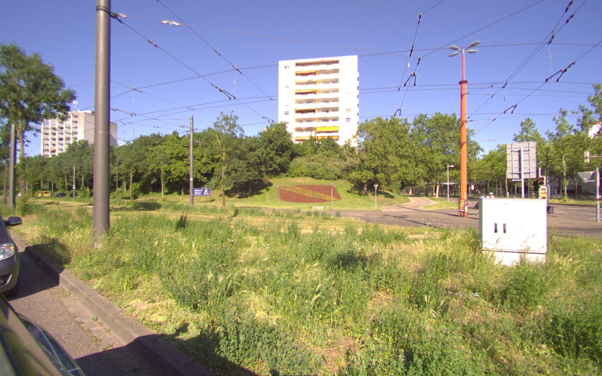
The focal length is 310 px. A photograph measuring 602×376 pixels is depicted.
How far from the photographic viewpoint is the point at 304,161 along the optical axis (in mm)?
56435

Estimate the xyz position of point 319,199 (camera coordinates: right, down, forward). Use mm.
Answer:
(3213, 1680, 44522)

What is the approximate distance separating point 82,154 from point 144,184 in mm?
22813

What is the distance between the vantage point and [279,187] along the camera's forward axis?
1998 inches

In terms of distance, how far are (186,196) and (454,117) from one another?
57.6m

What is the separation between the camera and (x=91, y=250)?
262 inches

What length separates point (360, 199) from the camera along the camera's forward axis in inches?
1817

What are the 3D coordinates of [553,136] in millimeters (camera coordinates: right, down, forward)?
(37409, -7149, 45515)

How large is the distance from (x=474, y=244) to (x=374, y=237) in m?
2.78

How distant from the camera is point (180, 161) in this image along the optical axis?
59.4 m

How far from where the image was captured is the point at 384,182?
49.5 meters

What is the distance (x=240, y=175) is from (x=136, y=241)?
35.9 meters

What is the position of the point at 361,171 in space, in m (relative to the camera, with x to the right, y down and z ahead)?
(9.68, -2.22, 46.13)

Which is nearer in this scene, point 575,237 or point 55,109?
point 575,237

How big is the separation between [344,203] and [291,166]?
14313 mm

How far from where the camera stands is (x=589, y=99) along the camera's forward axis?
1431 inches

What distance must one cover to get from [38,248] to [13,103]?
1404 centimetres

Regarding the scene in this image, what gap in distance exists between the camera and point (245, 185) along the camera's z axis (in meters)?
53.0

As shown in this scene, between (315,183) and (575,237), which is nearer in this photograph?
(575,237)

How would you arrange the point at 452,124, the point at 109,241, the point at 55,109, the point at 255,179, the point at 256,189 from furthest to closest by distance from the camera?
the point at 452,124, the point at 256,189, the point at 255,179, the point at 55,109, the point at 109,241

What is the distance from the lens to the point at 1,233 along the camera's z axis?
4.52 m

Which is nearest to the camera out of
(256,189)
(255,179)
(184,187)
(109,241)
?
(109,241)
